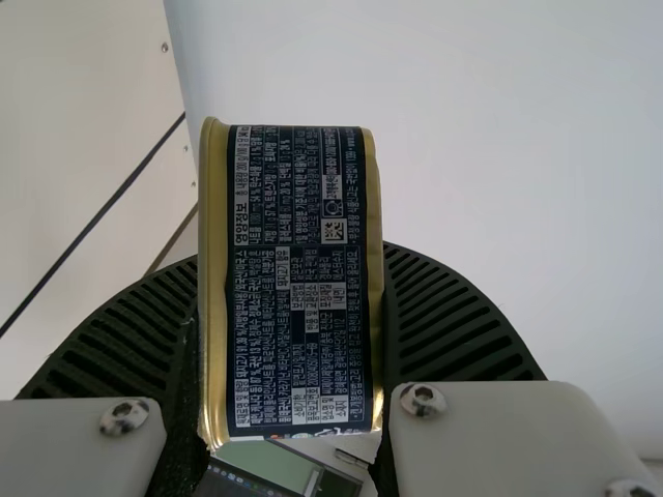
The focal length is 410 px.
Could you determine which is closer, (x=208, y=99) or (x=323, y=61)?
(x=323, y=61)

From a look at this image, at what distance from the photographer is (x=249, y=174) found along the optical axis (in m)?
0.103

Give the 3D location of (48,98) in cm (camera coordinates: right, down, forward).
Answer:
(-34.0, -17.2, 47.9)

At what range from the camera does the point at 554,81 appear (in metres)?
0.541

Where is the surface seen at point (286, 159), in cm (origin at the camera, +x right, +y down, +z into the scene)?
(-1.2, -2.1, 10.5)

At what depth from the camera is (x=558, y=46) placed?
51.3 centimetres

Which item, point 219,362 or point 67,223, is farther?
point 67,223

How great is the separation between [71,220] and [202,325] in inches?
24.86

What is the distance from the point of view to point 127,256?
0.801m

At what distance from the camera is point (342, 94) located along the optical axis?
2.093 feet

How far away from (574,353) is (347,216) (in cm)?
101.7

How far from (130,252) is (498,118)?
714 millimetres

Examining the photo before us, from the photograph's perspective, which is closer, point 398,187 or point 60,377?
point 60,377

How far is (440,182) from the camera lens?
705 mm

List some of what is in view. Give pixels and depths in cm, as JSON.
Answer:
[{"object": "can", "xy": [300, 280], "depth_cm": 10.2}]

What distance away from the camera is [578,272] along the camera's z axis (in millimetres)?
747

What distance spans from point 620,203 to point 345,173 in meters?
0.694

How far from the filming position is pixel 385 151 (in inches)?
27.23
